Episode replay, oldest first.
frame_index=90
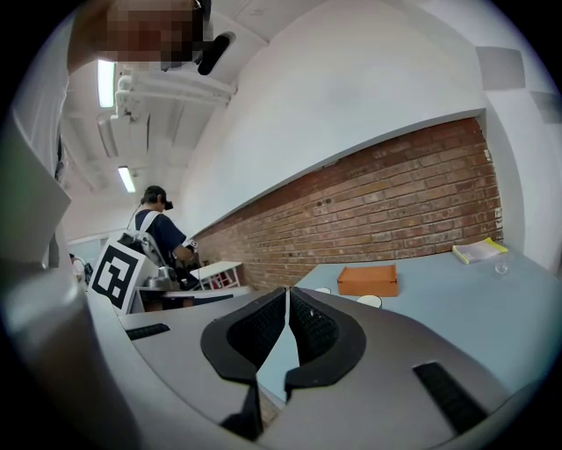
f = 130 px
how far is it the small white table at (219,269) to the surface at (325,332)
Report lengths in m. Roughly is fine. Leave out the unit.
1.9
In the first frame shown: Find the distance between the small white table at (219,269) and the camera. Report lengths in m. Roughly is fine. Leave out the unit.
1.6
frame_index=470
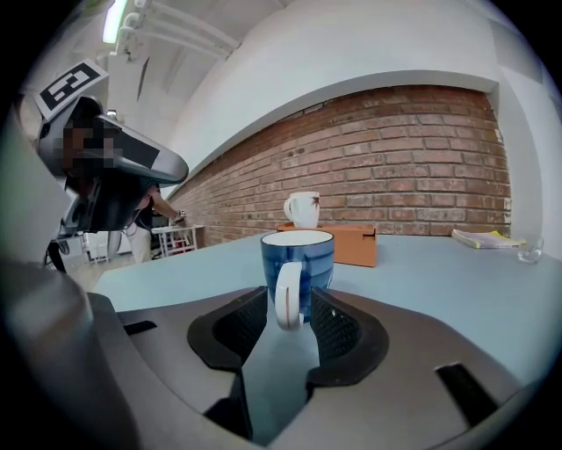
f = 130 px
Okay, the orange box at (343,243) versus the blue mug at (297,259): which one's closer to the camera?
blue mug
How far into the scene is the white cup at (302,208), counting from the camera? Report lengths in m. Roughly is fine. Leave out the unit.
0.3
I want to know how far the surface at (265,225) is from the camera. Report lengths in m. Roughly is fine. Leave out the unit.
0.9
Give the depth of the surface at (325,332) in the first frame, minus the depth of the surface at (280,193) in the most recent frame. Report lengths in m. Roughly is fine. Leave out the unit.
-0.7
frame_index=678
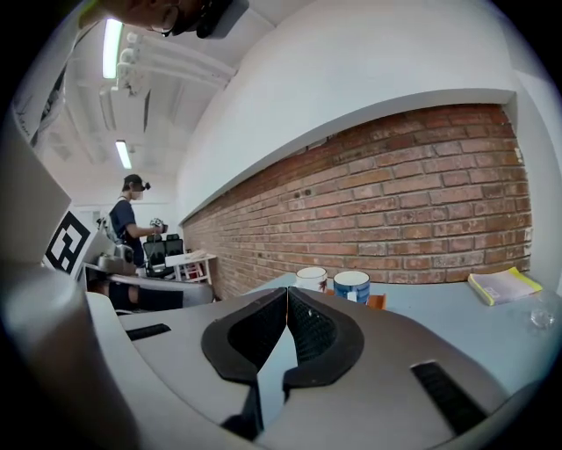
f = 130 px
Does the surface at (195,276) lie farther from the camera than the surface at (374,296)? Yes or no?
Yes.
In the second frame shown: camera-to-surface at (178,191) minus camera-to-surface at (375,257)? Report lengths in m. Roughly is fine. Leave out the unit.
2.0
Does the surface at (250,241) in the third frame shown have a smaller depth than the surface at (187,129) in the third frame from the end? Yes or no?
Yes.
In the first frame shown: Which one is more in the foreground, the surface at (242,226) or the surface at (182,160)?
surface at (242,226)
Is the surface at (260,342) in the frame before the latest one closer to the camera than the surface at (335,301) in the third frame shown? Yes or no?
No.
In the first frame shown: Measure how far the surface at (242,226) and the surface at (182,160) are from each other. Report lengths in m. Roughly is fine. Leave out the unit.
2.5
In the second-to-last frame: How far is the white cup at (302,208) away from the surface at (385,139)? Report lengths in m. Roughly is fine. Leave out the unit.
0.5
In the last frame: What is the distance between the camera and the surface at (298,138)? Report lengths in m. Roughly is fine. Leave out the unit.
0.5
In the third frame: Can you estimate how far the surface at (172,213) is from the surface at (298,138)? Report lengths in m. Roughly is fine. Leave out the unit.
4.3
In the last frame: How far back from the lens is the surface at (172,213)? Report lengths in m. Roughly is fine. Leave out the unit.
3.2
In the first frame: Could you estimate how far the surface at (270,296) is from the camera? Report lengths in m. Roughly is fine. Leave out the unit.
0.1
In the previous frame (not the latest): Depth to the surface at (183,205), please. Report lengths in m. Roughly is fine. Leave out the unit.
2.1
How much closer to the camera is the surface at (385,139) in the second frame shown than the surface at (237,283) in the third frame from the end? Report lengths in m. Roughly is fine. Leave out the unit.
1.2
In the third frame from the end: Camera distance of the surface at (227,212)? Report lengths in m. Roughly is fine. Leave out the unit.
1.5
